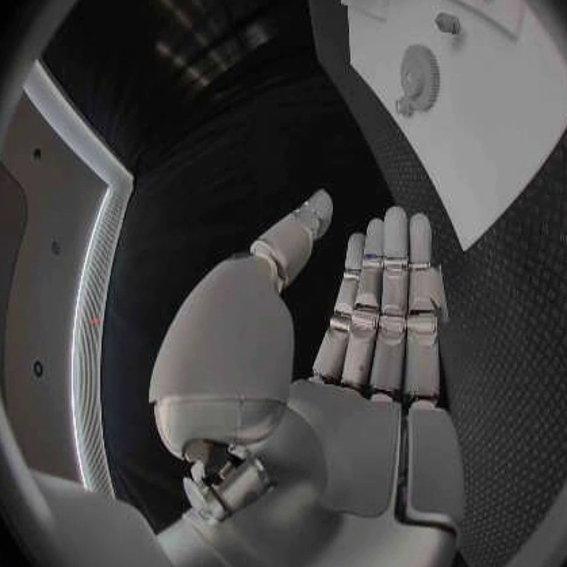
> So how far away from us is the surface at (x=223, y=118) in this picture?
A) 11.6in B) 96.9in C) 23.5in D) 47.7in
D
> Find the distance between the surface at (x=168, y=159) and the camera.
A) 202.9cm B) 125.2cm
B
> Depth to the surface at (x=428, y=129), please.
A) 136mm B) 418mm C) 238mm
A
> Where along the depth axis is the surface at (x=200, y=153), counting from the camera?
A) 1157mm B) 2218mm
A
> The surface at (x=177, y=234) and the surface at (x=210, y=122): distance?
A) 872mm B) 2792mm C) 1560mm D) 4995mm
A
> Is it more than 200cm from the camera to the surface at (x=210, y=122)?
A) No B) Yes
A
